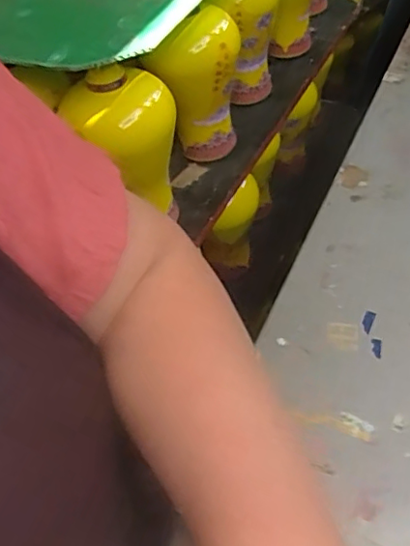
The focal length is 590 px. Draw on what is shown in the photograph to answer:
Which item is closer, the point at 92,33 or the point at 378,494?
the point at 378,494

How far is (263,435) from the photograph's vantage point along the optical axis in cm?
27.6

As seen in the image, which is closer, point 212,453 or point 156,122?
point 212,453

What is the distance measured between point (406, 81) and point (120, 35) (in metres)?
0.338

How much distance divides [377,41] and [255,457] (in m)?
1.347

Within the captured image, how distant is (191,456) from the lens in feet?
0.885

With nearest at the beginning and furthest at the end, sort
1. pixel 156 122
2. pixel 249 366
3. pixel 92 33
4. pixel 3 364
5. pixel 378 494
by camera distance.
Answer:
pixel 3 364 → pixel 249 366 → pixel 378 494 → pixel 92 33 → pixel 156 122

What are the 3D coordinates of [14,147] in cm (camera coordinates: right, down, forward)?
(-8.1, -5.4, 24.6)

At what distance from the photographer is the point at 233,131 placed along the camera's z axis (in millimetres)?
689

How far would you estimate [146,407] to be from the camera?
11.48 inches

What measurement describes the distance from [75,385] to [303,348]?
199 millimetres

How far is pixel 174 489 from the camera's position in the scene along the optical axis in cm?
27.5

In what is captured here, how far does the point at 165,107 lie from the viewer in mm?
524

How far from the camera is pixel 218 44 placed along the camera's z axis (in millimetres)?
560

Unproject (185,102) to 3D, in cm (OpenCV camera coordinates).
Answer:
(-2.1, -18.1, 60.5)

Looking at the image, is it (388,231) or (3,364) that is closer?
(3,364)

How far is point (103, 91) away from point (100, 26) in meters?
0.055

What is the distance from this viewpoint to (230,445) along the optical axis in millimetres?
267

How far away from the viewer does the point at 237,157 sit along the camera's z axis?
696 mm

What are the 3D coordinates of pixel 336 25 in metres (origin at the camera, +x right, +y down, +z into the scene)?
(0.195, -0.367, 0.828)

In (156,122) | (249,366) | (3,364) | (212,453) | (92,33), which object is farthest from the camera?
(156,122)

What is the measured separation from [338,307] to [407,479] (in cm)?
12.8

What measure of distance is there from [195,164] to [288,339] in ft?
1.027
